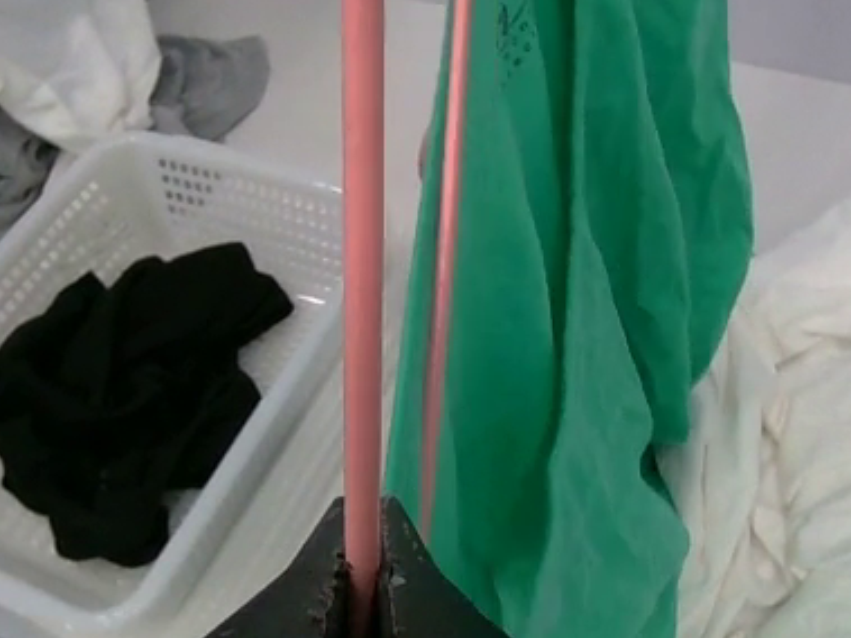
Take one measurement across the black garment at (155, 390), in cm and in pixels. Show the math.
True span ≈ 23.8 cm
Endpoints: (10, 489), (289, 301)
Span in the image = √((289 - 10)² + (489 - 301)²) = 336 px
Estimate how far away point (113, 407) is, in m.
0.562
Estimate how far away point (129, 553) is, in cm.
56.3
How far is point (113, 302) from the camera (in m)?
0.602
